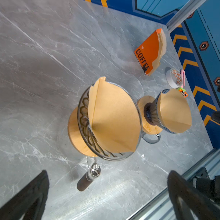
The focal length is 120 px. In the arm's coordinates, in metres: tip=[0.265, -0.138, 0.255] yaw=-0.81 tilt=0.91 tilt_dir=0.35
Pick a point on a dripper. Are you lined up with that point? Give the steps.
Dripper: pixel (83, 114)
Where the gripper would land, going straight down: (60, 163)
Error right in the picture ≈ -0.006 m (measured in the arm's xy plane; from this camera angle, the point appears right of the landing spot)
Error up in the picture ≈ 0.061 m
Picture right, in the arm's axes = (cos(yaw), sin(yaw)) = (cos(-0.81), sin(-0.81)) = (0.689, -0.724)
Picture up, in the arm's axes = (-sin(yaw), cos(yaw)) = (0.724, 0.689)
Move = error right * picture right + error up * picture up = -0.006 * (0.689, -0.724) + 0.061 * (0.724, 0.689) = (0.040, 0.046) m
Goal = tip + move = (0.265, -0.138) + (0.040, 0.046) = (0.305, -0.092) m
Distance to move = sqrt(0.040^2 + 0.046^2) = 0.061 m
Lined up (within 0.02 m)? 0.061 >= 0.02, so no
